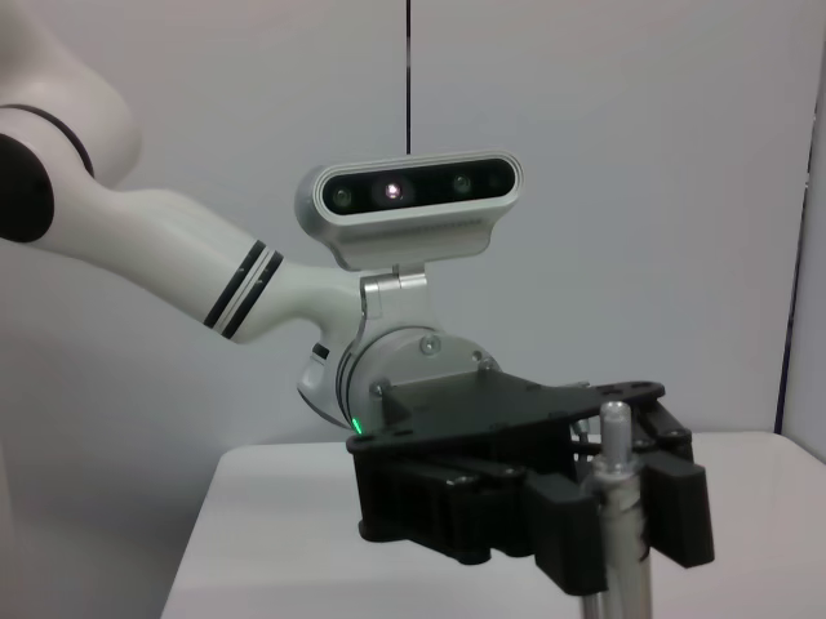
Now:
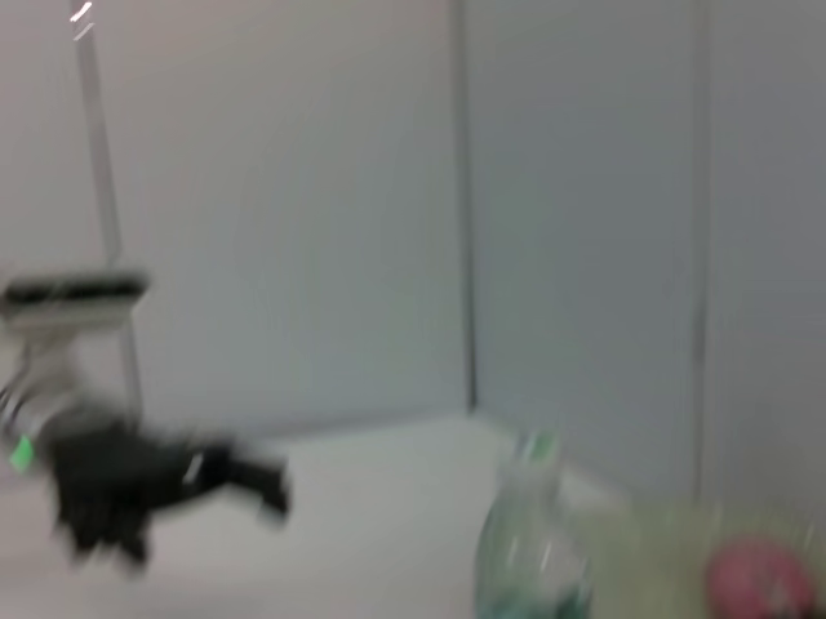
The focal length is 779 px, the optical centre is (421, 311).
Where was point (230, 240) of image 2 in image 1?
[546, 181]
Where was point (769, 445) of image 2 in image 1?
out of view
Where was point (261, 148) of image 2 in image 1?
[592, 78]
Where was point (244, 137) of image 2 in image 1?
[575, 64]
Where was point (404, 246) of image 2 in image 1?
[748, 197]
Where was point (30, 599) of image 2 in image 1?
[330, 534]
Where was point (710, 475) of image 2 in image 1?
out of view
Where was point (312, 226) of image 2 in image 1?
[640, 168]
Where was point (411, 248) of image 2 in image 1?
[756, 199]
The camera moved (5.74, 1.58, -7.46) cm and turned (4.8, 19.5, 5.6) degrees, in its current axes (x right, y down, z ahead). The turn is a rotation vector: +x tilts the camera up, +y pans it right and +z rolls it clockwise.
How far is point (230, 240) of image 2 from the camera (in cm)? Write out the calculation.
Match in image 1: (546, 181)
Lens distortion: small
Without the rotation = (546, 181) rotated by (-4.8, -19.5, -5.6) degrees = (268, 249)
Parallax in x = 268 - 230 = 38 px
Pixels from centre = 268 - 421 = -153 px
Depth = (focal length * move right - pixels from centre * move ahead) / parallax = (779 * 5.74 - (-153) * (-7.46)) / 38 = (4471.46 - 1141.38) / 38 = 3330.08 / 38 = 87.6 cm
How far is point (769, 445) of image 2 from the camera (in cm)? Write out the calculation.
Match in image 1: out of view, so can't triangulate
Depth by eye: about 55.8 cm
